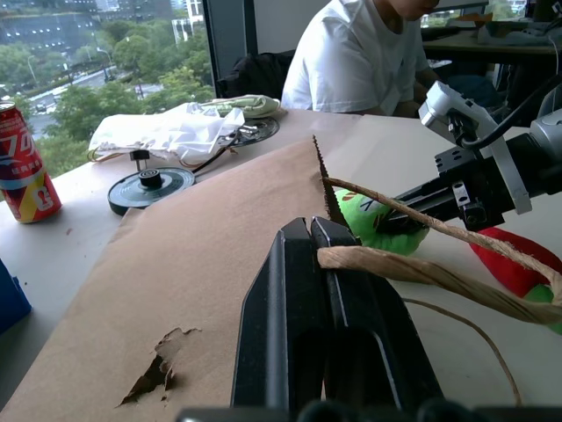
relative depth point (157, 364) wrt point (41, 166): -0.313 m
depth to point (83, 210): 0.459 m
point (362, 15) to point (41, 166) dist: 0.761 m
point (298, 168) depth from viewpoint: 0.167 m
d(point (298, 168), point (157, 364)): 0.101 m
